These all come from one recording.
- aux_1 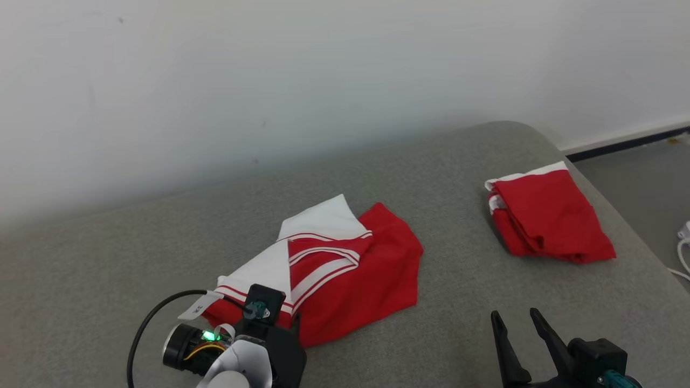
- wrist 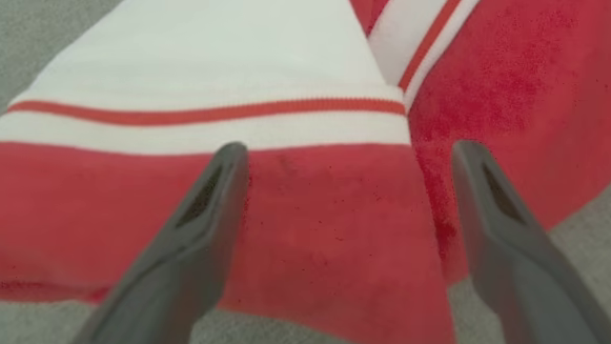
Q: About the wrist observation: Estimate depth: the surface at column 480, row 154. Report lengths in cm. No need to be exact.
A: about 10 cm
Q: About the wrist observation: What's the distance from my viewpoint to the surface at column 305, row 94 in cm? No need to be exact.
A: about 12 cm
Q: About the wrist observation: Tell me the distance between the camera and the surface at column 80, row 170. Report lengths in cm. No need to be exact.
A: about 12 cm
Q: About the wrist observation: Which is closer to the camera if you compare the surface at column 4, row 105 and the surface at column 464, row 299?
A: the surface at column 464, row 299
